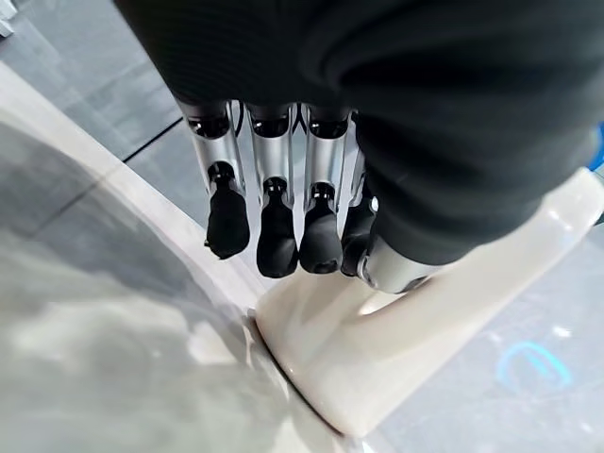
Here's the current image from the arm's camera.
In camera coordinates, point column 67, row 236 has a depth of 7.9 cm.
Of point column 334, row 133 and point column 236, row 333, the one sitting further away is point column 236, row 333.
The distance between the lens and point column 291, row 91 is 6.9 cm.
